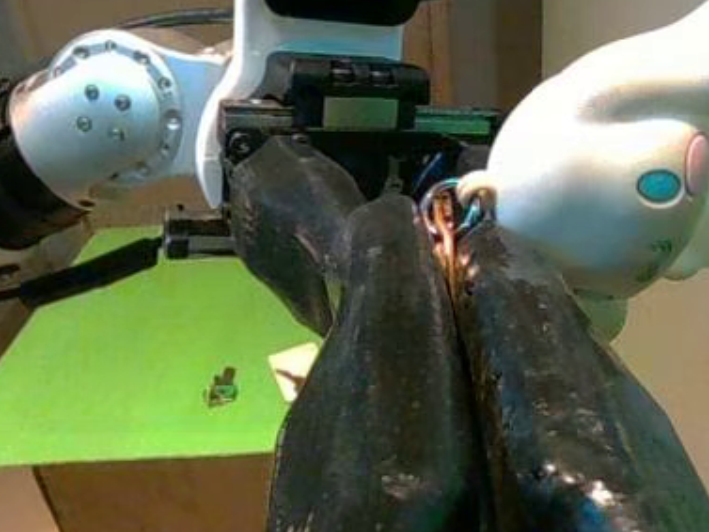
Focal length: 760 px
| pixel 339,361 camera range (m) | 0.068 |
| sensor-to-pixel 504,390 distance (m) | 0.065 |
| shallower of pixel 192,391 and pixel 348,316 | pixel 348,316 |
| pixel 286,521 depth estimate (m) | 0.060 |
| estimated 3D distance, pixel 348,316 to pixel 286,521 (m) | 0.020 |
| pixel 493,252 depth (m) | 0.083 |
